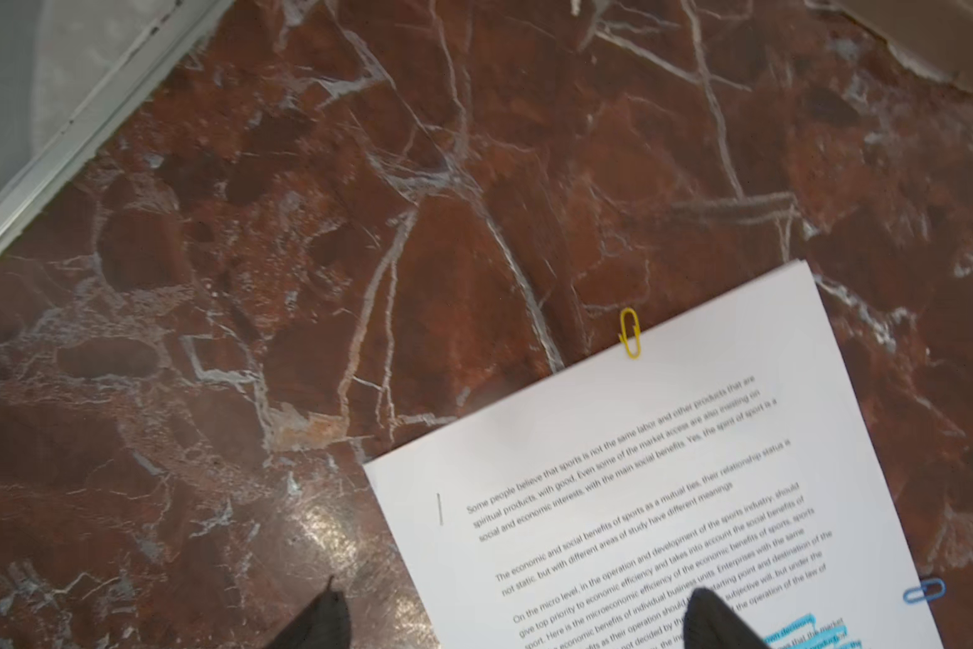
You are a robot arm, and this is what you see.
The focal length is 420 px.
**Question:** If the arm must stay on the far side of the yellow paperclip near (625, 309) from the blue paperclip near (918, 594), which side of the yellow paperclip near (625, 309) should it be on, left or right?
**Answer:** Left

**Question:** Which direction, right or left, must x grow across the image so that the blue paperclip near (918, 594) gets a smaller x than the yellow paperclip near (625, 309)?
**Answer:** Left

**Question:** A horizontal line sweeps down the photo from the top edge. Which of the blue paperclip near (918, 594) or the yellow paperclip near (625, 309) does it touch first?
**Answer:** The yellow paperclip

